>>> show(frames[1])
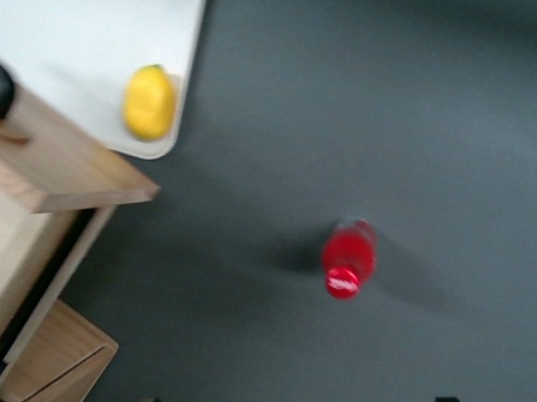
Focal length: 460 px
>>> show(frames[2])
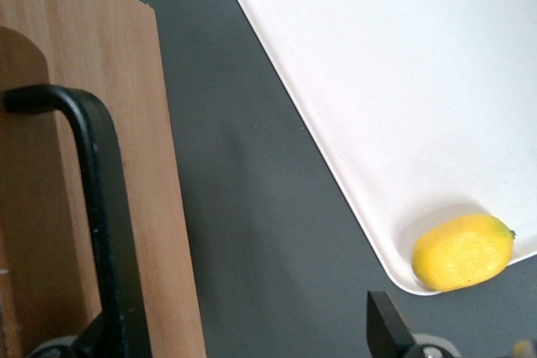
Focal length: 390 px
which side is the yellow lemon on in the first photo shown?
left
